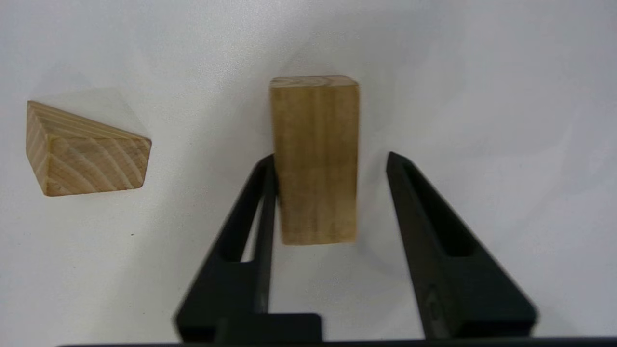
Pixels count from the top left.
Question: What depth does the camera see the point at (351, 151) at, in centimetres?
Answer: 11.9

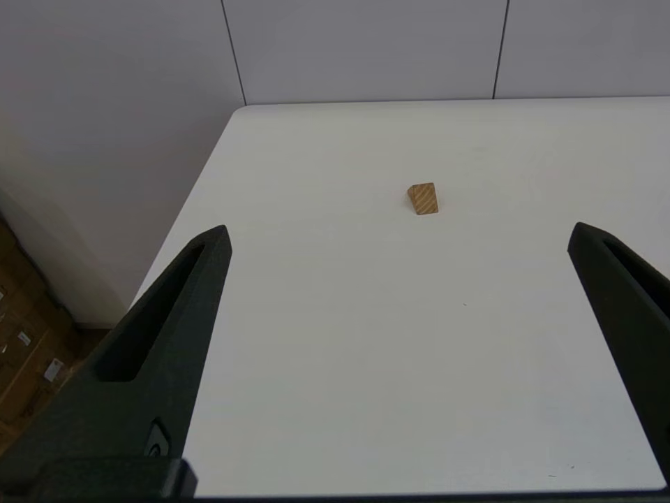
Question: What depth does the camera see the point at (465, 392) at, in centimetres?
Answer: 34.0

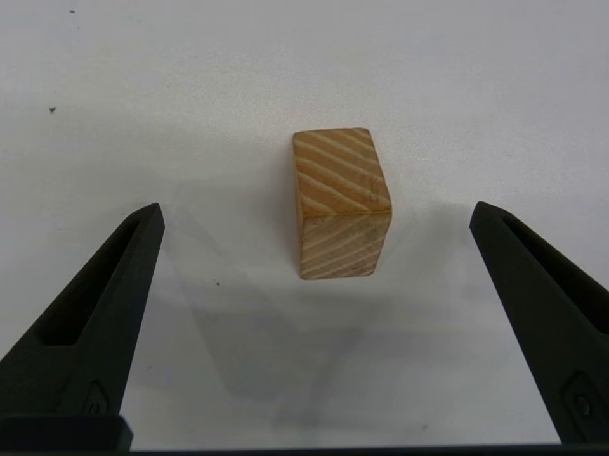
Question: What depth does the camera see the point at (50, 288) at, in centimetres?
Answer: 12.8

